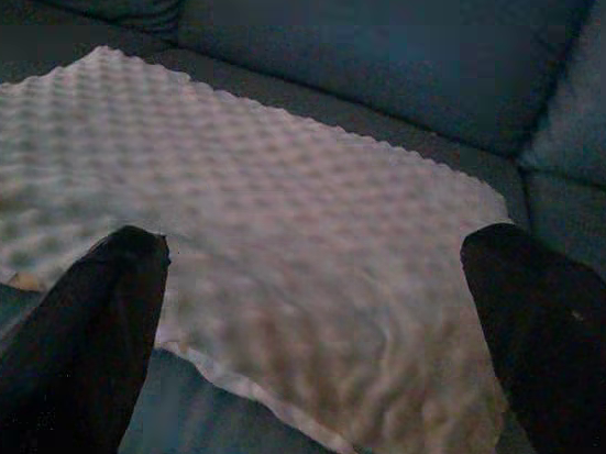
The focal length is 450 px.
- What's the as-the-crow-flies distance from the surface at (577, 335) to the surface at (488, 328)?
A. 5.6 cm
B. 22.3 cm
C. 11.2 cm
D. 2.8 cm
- D
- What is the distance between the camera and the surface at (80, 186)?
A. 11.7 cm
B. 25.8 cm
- B
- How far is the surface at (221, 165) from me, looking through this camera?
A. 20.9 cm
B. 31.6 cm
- B
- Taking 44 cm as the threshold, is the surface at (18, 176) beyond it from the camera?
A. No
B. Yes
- A
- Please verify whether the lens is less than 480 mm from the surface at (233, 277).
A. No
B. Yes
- B
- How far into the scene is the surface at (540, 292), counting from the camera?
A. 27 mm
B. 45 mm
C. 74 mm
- C
